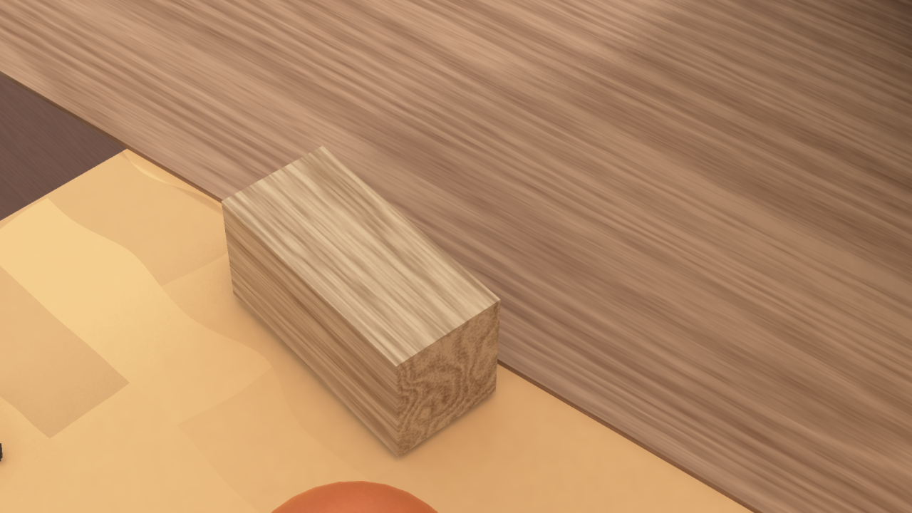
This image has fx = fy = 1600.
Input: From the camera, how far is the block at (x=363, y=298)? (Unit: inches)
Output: Seen from the camera, the block at (x=363, y=298) lies at a depth of 15.8 inches.
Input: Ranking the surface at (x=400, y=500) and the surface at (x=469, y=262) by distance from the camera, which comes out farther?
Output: Of the surface at (x=400, y=500) and the surface at (x=469, y=262), the one sitting further away is the surface at (x=469, y=262).
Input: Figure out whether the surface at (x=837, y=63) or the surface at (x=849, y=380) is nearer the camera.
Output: The nearer to the camera, of the surface at (x=849, y=380) and the surface at (x=837, y=63), is the surface at (x=849, y=380).
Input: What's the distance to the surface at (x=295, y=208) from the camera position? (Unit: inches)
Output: Along the camera's viewing axis, the surface at (x=295, y=208) is 16.6 inches out.
